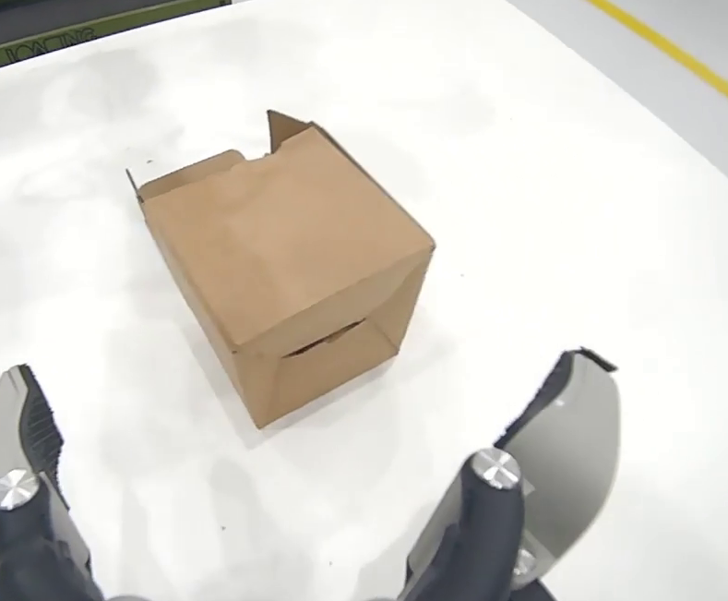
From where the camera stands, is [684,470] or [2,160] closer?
[684,470]

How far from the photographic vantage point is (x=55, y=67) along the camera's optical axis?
36.5 cm

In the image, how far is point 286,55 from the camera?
385 mm

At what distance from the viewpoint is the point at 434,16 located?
17.01 inches

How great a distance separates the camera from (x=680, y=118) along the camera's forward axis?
1596mm

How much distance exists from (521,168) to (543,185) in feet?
0.06

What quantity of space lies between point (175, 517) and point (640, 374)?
0.765ft

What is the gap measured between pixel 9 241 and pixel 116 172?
0.285 ft

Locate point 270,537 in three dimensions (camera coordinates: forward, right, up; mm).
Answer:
(176, -39, -101)

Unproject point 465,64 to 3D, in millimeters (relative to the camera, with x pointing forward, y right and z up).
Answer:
(388, 79, 190)

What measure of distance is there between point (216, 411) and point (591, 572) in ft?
0.57

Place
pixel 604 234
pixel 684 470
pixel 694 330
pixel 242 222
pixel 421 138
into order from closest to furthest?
pixel 242 222 < pixel 684 470 < pixel 694 330 < pixel 604 234 < pixel 421 138

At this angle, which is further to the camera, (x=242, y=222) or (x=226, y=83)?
(x=226, y=83)

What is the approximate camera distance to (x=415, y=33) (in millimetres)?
413

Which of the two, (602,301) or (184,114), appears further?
(184,114)

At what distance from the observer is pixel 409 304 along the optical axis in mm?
194

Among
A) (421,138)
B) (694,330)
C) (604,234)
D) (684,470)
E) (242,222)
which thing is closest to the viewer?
(242,222)

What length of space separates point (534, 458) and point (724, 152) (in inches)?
72.26

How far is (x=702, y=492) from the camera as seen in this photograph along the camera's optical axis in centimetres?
20.7

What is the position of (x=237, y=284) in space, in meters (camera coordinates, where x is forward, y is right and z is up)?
(0.154, -0.046, 0.006)

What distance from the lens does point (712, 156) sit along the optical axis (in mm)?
1493

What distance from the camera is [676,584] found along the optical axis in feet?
0.60
